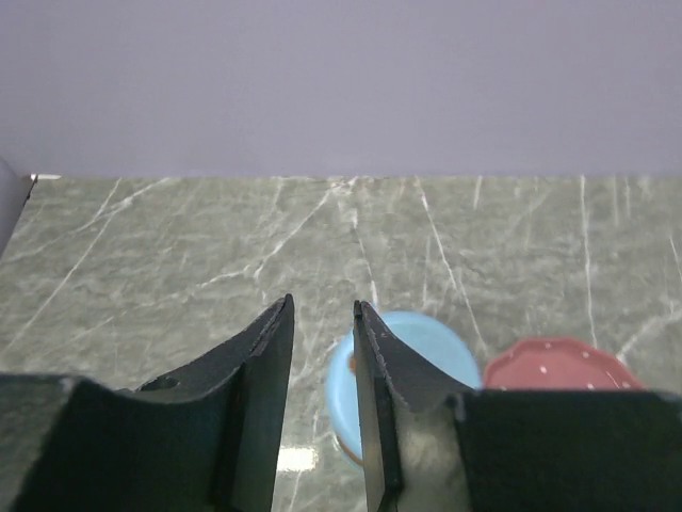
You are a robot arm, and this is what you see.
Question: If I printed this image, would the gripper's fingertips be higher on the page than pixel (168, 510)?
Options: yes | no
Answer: yes

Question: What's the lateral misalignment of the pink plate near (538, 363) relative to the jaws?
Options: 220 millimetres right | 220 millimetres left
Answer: 220 millimetres right

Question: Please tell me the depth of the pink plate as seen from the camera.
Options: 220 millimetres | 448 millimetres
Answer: 448 millimetres

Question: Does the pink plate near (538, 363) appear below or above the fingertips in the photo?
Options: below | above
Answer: below

